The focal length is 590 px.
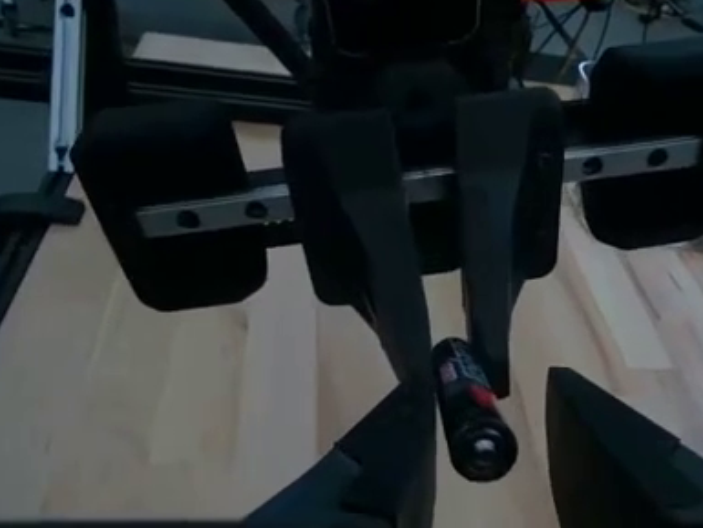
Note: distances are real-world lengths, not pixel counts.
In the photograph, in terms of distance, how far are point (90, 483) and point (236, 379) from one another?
3.81 inches

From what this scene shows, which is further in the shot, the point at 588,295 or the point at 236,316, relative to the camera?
the point at 588,295

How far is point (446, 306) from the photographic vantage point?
0.449 metres

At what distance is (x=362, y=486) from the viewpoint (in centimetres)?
6.4

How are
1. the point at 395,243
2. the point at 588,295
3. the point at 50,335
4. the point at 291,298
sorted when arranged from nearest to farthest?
the point at 395,243
the point at 50,335
the point at 291,298
the point at 588,295

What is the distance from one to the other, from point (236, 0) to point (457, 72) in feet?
1.409

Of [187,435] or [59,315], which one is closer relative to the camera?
[187,435]

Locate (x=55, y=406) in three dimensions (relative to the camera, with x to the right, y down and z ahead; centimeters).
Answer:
(-16.7, 8.2, 35.6)

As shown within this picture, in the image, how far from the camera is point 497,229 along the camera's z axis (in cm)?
13.5

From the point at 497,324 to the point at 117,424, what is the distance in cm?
29.4

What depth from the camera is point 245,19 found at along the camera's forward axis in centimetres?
56.1

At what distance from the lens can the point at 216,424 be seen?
0.357 metres

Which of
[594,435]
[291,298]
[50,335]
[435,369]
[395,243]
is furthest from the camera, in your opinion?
[291,298]

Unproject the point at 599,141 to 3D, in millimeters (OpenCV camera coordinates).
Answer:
(75, -37, 173)

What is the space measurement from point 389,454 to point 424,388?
0.024 meters

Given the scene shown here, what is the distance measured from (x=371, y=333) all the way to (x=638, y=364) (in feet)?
0.668

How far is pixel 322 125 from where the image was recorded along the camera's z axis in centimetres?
15.5

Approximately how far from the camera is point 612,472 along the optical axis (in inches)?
2.63

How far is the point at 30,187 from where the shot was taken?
0.502 meters

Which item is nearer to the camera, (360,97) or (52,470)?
(360,97)

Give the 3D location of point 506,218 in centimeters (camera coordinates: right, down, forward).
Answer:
(3.7, -1.1, 13.7)

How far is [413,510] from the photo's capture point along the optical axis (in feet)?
0.235

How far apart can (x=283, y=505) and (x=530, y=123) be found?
118 mm
